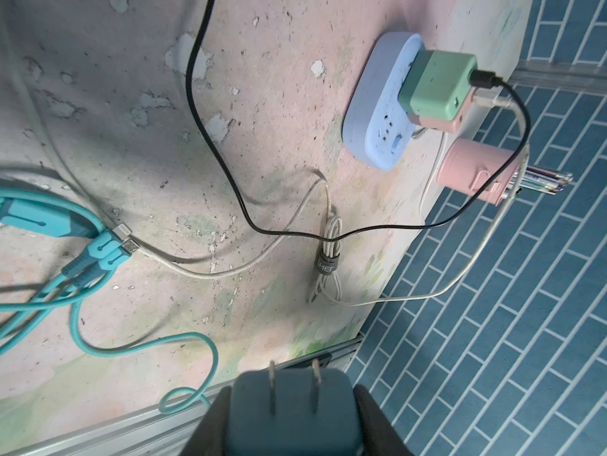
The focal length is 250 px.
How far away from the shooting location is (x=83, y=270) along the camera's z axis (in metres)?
0.129

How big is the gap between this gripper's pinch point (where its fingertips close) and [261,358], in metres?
0.266

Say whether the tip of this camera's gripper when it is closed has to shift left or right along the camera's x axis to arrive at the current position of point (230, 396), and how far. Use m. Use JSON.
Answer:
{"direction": "left", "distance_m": 0.021}

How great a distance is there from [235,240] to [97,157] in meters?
0.107

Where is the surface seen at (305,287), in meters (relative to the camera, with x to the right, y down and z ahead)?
(0.002, 0.075, 0.333)

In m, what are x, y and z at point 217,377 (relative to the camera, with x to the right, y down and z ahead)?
(-0.097, 0.158, 0.275)

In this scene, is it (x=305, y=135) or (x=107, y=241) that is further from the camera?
(x=305, y=135)

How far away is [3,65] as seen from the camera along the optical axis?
0.091 m

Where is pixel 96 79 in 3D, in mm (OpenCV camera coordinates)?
(-90, -60, 111)

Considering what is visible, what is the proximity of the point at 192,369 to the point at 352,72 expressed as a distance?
0.294 meters

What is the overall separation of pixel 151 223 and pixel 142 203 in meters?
0.014

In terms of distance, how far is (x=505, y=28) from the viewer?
17.48 inches

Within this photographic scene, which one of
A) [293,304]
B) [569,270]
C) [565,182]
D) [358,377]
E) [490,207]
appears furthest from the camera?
[358,377]

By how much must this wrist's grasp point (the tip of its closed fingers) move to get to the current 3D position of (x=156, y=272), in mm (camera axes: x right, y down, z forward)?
(-96, -28, 76)

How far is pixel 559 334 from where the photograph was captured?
519mm

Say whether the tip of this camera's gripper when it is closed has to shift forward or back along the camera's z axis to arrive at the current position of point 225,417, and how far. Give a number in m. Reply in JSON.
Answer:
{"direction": "back", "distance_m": 0.019}

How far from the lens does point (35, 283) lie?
0.121 m

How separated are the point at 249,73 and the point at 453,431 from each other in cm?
76.4

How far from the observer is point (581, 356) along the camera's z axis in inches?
19.57

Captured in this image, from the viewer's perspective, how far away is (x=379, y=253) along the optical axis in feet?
1.641

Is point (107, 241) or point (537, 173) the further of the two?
point (537, 173)

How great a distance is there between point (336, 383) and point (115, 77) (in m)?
0.149

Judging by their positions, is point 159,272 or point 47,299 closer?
point 47,299

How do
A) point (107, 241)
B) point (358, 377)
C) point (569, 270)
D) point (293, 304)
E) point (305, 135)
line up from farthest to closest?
point (358, 377) → point (569, 270) → point (293, 304) → point (305, 135) → point (107, 241)

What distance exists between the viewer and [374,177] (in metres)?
0.337

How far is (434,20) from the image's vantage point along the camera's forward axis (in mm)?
284

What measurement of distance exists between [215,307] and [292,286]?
4.18 inches
